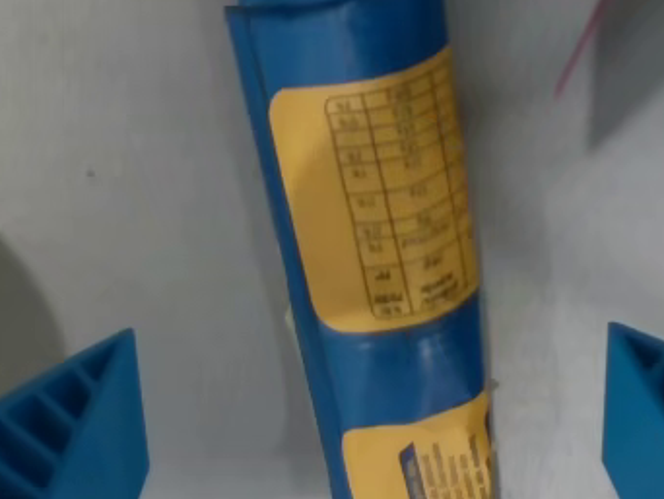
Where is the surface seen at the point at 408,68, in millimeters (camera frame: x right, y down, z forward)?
(13, -31, 206)

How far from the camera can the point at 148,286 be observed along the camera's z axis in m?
0.26

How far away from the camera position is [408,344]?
0.23 meters

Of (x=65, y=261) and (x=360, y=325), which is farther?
(x=65, y=261)

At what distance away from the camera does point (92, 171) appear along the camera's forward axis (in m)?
0.24

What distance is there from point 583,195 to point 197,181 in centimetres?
8.0

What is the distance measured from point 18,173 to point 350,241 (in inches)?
2.91

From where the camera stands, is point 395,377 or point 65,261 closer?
point 395,377

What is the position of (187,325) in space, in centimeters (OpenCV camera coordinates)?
(-3.2, 1.7, 25.8)

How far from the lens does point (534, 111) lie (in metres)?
0.24

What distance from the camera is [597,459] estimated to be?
0.27 m

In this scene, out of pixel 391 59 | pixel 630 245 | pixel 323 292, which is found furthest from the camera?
pixel 630 245

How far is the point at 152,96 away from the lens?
239 millimetres

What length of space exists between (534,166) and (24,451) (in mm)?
144

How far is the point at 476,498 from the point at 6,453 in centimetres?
13.8

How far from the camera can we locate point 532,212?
9.68 inches

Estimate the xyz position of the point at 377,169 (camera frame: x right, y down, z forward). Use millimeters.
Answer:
(8, -14, 212)

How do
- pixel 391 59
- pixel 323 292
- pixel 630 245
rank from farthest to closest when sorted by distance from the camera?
pixel 630 245
pixel 323 292
pixel 391 59

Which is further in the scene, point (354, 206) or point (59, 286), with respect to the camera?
point (59, 286)

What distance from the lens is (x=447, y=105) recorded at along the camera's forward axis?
21.3 centimetres

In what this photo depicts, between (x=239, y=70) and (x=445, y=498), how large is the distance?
9.7 centimetres

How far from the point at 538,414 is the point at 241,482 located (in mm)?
71

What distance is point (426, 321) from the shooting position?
8.83 inches
